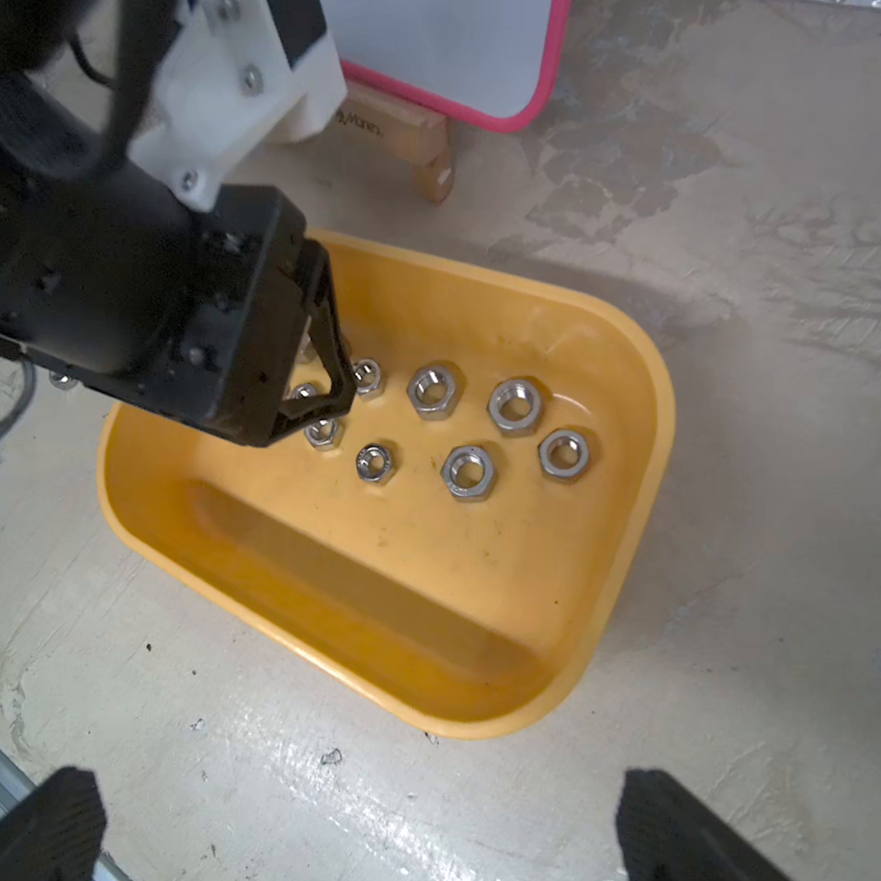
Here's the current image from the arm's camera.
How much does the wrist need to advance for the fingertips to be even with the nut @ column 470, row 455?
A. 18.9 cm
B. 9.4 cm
A
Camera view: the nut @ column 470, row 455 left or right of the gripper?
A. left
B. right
B
